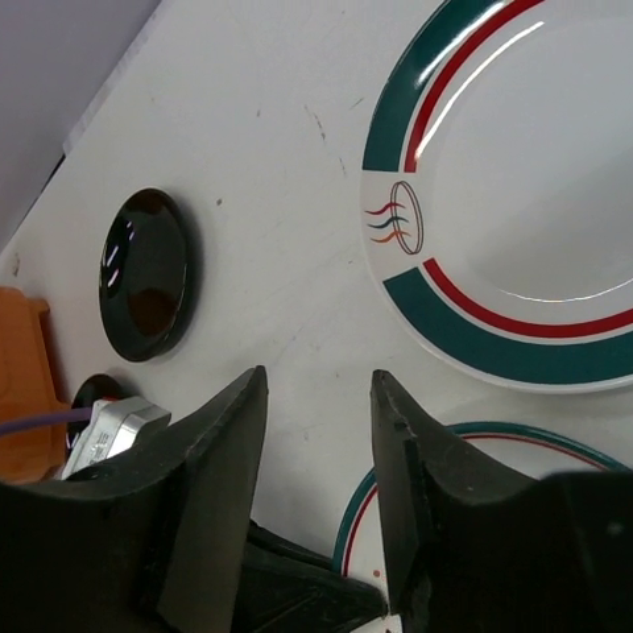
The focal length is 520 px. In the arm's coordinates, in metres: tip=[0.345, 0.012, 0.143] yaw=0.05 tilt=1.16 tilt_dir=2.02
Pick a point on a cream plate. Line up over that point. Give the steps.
Cream plate: pixel (561, 187)
Going straight down, the gripper lands at: (484, 384)
Gap right in the picture ≈ 0.031 m
Gap up in the picture ≈ 0.087 m
Picture right, in the arm's axes = (cos(yaw), sin(yaw)) = (cos(0.05), sin(0.05)) = (0.999, 0.050)
Picture up, in the arm's axes = (-sin(yaw), cos(yaw)) = (-0.050, 0.999)
Move = gap right × picture right + gap up × picture up = 0.031 × (0.999, 0.050) + 0.087 × (-0.050, 0.999) = (0.027, 0.088) m
New position = tip + move = (0.345, 0.012) + (0.027, 0.088) = (0.372, 0.100) m
Distance to move = √(0.027² + 0.088²) = 0.092 m
Lined up before moving (within 0.02 m)? 0.092 ≥ 0.02, so no
